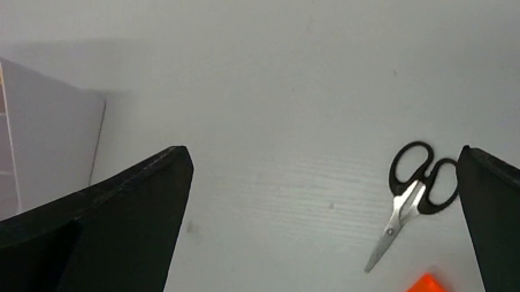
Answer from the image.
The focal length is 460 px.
Relative to the end effector, the black-handled scissors at (x=412, y=201) falls on the right.
The approach depth from the fingertips to the white translucent organizer tray at (x=27, y=124) is about 16 centimetres.
In the gripper's forward direction, the gap from the tips to the black-handled scissors at (x=412, y=201) measures 10 centimetres.
To reach the white translucent organizer tray at (x=27, y=124), the hand has to go left.
